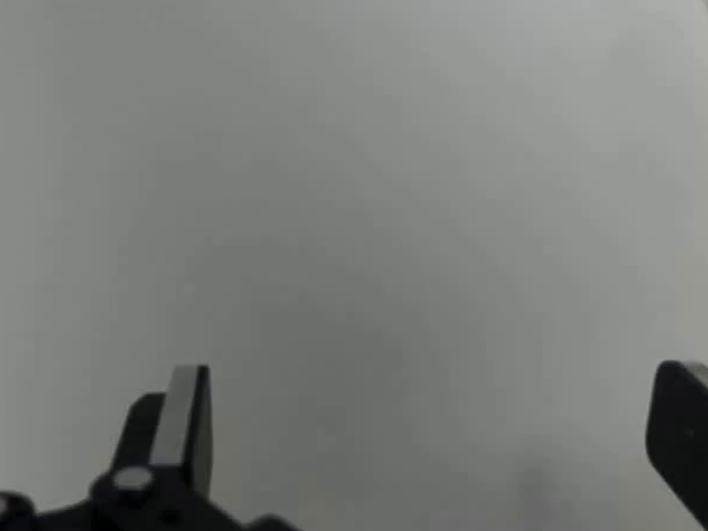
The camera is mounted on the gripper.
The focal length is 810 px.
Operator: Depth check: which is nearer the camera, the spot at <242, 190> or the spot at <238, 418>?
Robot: spot at <242, 190>
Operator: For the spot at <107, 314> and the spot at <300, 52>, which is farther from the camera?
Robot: spot at <107, 314>
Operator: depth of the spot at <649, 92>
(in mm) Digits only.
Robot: 268
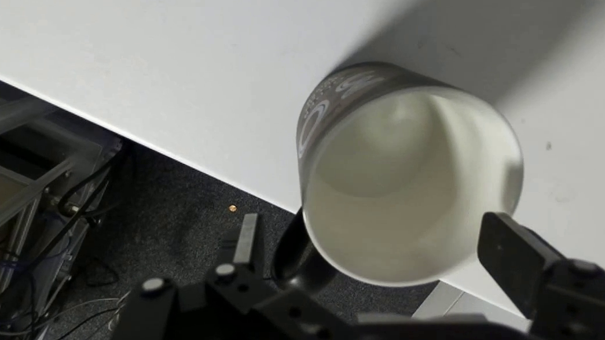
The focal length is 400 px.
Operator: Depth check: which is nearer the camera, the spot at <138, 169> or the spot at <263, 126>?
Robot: spot at <263, 126>
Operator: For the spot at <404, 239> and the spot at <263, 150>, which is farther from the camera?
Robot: spot at <263, 150>
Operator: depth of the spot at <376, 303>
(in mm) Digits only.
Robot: 1436
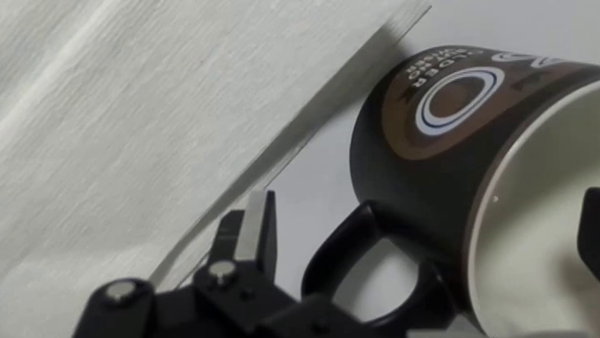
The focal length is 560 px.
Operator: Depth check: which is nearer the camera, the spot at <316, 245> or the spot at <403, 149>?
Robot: spot at <403, 149>
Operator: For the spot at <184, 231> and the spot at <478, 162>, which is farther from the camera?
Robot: spot at <184, 231>
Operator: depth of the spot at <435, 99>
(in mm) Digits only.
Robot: 181
